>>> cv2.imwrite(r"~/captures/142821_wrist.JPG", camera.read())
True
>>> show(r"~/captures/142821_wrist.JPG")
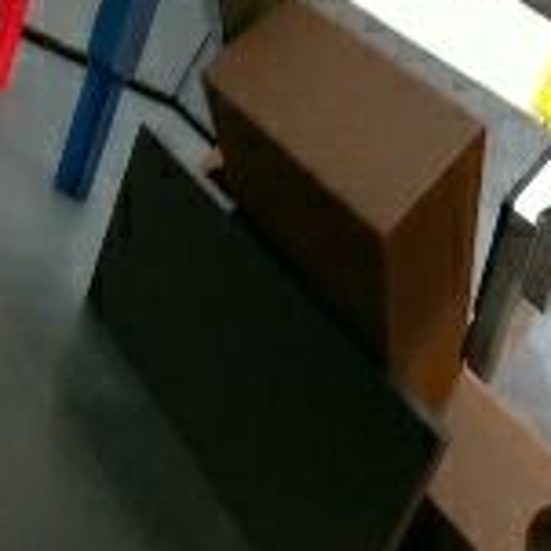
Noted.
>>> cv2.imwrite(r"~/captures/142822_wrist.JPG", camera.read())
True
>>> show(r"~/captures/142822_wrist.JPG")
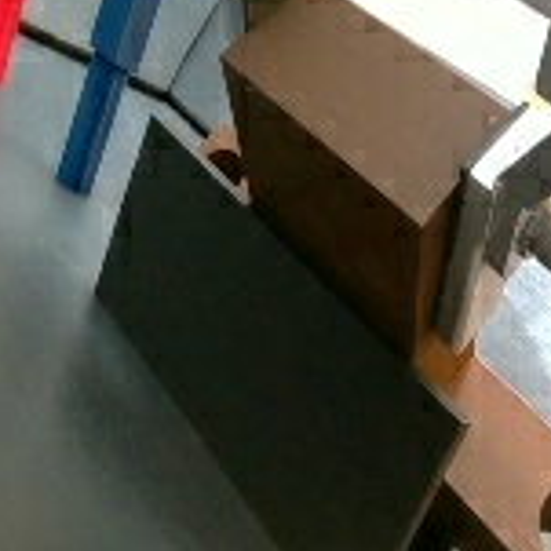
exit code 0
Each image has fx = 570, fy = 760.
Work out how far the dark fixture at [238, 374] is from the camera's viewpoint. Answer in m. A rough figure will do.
0.15
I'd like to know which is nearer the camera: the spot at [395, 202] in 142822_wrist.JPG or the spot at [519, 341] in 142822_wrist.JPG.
spot at [395, 202] in 142822_wrist.JPG
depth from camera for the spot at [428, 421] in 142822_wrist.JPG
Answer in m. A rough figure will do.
0.12
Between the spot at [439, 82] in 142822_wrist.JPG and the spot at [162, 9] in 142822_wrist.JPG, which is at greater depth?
spot at [162, 9] in 142822_wrist.JPG
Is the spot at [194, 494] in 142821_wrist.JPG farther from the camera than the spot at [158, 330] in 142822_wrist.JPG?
no
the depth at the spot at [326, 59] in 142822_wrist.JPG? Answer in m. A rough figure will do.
0.13
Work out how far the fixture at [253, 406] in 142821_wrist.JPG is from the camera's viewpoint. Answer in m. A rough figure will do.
0.15
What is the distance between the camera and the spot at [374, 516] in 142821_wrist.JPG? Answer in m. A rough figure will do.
0.12
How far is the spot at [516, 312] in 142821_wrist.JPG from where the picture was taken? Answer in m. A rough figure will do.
0.15
